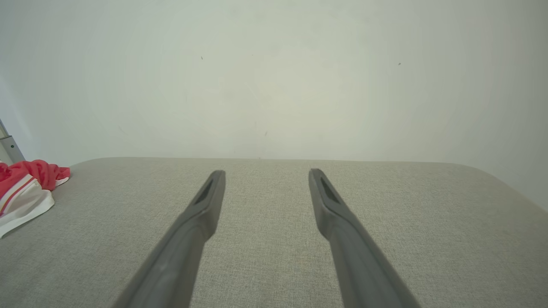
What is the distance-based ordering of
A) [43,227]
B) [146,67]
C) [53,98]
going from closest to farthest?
[43,227]
[146,67]
[53,98]

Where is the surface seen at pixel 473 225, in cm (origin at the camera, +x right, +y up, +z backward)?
(26.5, -9.3, -25.9)

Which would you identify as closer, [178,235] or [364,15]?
[178,235]

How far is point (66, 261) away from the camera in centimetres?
23.9

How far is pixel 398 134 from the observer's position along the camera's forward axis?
599mm

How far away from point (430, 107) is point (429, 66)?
0.108 meters

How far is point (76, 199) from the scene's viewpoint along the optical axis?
1.167 feet

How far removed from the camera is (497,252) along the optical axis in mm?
220

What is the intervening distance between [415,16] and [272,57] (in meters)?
0.363

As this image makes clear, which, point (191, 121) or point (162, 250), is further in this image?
point (191, 121)

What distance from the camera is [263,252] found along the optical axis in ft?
0.774

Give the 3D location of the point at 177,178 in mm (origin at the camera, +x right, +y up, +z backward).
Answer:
(-178, -47, -398)

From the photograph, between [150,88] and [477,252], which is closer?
[477,252]

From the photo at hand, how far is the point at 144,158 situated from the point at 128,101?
13.01 inches

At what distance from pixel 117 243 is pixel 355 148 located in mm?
607

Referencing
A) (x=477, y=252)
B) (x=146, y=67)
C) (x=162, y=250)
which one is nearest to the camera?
(x=162, y=250)

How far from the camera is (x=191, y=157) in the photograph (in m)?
0.760

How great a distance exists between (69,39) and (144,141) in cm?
41.7

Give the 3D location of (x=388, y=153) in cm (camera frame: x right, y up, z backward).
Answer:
(35.5, 0.1, -62.7)

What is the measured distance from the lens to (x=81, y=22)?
64.0cm

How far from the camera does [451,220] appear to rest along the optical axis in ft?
0.882

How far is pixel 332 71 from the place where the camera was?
56.6cm

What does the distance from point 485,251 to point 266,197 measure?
274mm
